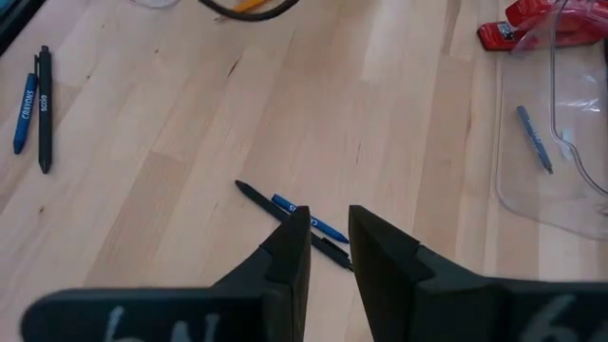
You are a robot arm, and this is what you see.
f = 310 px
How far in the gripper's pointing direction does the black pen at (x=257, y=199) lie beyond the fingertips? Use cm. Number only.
18.0
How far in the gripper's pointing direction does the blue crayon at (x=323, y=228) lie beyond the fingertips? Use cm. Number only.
16.9
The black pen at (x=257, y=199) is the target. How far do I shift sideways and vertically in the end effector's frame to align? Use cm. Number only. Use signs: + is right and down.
(-5.6, 7.9)
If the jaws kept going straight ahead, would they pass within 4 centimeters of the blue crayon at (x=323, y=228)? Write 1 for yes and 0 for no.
0
